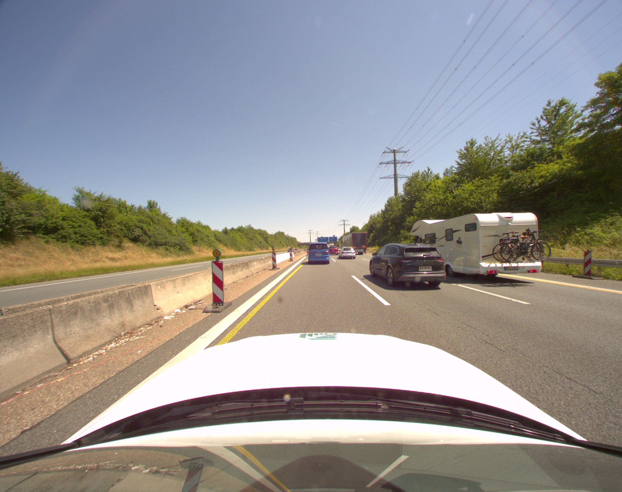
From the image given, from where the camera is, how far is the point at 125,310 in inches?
170

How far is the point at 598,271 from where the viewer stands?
404 inches

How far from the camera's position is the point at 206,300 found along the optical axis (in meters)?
6.84

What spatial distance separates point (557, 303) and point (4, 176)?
4006 cm

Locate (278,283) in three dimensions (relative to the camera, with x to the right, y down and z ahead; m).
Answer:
(-1.57, 1.60, 9.82)

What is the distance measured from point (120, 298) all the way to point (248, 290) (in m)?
4.31

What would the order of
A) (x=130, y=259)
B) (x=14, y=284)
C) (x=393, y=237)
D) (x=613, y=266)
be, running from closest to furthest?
1. (x=613, y=266)
2. (x=14, y=284)
3. (x=130, y=259)
4. (x=393, y=237)

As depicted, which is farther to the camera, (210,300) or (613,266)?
(613,266)

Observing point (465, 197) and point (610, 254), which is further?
point (465, 197)

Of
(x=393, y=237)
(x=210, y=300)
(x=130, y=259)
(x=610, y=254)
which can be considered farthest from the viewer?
(x=393, y=237)

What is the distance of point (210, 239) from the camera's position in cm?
5844

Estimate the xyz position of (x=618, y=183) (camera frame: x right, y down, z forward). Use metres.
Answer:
(20.72, -4.08, 15.89)

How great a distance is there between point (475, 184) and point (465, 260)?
1877 centimetres

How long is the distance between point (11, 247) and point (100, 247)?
8726 millimetres

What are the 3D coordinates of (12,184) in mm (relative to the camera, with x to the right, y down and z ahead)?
(-28797, -5656, 22150)

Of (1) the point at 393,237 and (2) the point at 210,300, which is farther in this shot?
(1) the point at 393,237

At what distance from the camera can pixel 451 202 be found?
26160 millimetres

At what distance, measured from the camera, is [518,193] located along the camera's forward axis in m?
21.4

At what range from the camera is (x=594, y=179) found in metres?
17.7

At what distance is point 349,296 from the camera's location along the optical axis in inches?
280

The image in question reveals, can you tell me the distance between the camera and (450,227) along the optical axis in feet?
36.1

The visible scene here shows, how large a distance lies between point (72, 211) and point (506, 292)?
4113 cm

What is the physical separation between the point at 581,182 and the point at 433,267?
81.1ft
